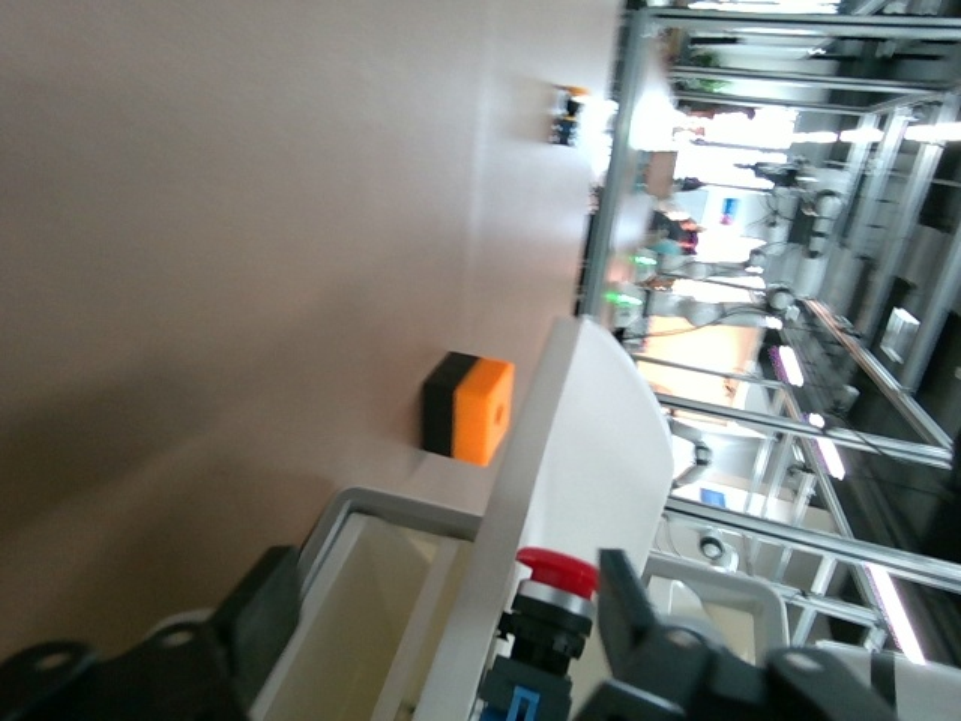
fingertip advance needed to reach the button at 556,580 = 3.1 centimeters
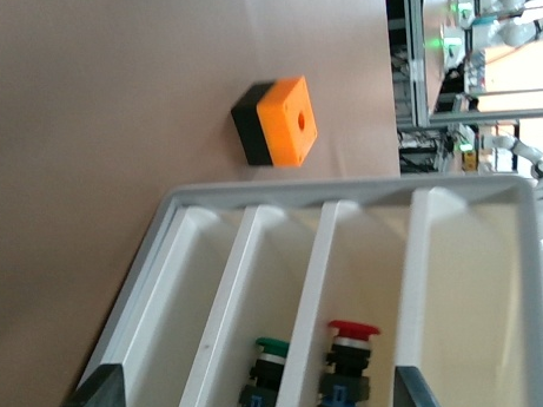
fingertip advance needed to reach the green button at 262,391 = 17.7 centimeters
